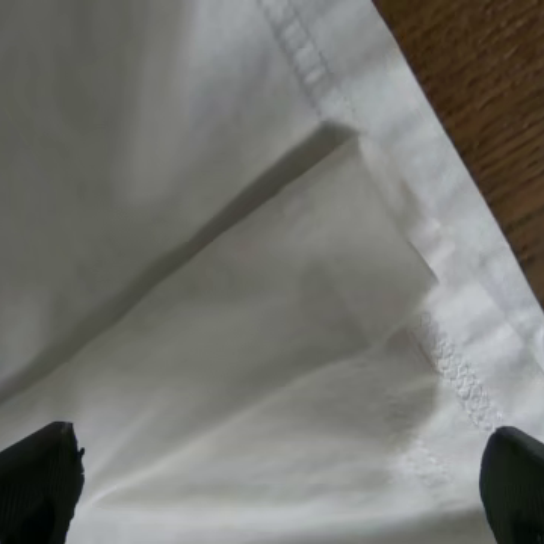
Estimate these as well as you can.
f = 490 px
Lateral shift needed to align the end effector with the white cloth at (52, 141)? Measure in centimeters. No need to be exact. left by 7
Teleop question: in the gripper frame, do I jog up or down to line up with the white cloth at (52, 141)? up
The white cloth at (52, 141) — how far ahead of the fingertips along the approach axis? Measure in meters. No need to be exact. 0.07
